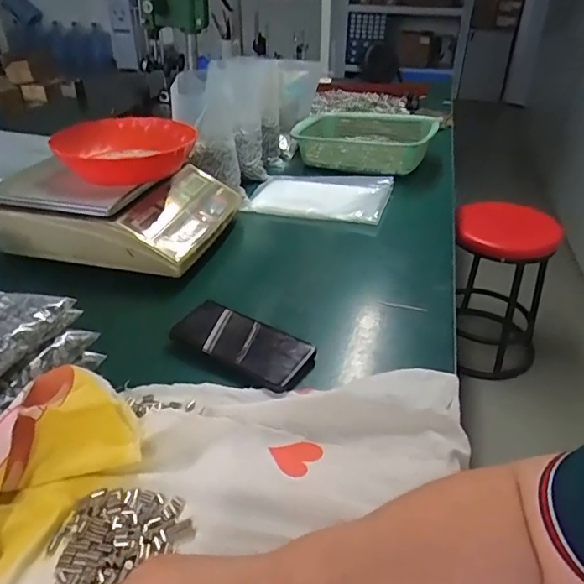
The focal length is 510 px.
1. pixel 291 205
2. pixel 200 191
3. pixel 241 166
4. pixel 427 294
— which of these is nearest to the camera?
pixel 427 294

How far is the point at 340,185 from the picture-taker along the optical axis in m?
0.973

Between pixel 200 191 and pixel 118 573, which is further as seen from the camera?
pixel 200 191

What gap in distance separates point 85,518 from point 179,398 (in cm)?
14.7

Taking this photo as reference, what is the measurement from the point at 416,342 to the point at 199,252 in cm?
33.1

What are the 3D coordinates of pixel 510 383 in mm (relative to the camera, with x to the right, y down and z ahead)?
(704, 296, 1643)

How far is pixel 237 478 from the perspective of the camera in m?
0.439

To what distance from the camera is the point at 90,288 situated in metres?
0.756

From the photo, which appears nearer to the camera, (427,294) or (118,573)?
(118,573)

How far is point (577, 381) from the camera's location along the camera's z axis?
1711mm

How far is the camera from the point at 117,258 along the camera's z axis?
0.705 m

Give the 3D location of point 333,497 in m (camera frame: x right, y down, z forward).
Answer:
(0.035, 0.171, 0.425)

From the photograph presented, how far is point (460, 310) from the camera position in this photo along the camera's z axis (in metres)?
1.827

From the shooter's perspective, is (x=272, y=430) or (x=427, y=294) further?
(x=427, y=294)

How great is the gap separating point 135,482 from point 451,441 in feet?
0.929

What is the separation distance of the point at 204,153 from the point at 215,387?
1.726 ft

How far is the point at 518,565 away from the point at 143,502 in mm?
283

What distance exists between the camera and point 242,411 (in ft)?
1.577

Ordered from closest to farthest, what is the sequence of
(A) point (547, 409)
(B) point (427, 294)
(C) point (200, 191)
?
(B) point (427, 294) → (C) point (200, 191) → (A) point (547, 409)

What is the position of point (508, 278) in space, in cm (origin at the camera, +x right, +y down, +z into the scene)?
(74.6, -4.8, 176.2)

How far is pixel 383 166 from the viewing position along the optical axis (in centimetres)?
104.3

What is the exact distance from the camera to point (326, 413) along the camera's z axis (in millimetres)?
481

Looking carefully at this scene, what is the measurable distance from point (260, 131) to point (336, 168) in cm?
17.9
